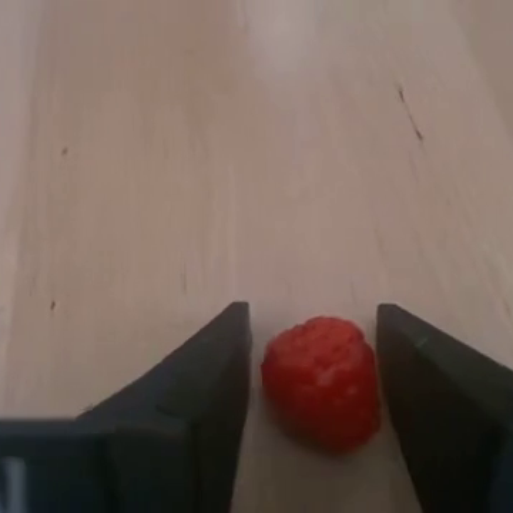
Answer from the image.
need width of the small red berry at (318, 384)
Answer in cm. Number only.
2.4

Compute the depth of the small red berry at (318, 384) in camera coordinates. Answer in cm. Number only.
9.0

